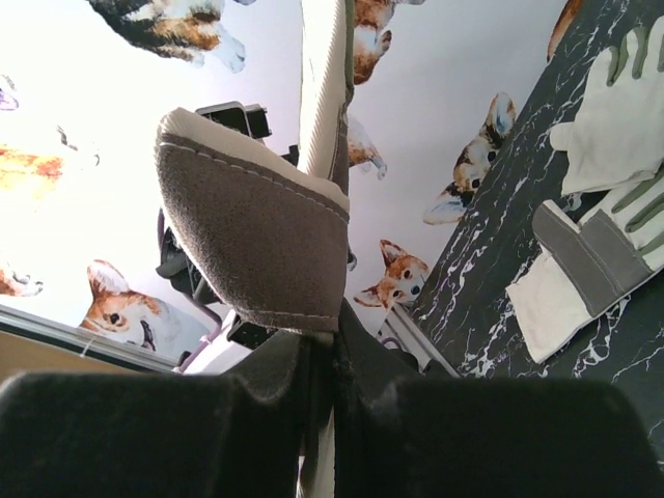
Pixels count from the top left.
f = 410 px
* **camera range gap the surface at <586, 164> over the surface at <184, 165>:** 17.4 inches.
* **camera range gap the surface at <454, 215> over the surface at <341, 218>:** 29.0 inches.
* **camera range gap the surface at <412, 79> over the surface at <65, 83>:** 4.4 inches.
* **the surface at <627, 192> z-depth:** 18.3 inches.
* **Euclidean distance the surface at <586, 164> to the surface at <627, 192>:** 2.9 inches.
* **distance the surface at <341, 218> to the surface at <412, 79>:** 28.7 inches.
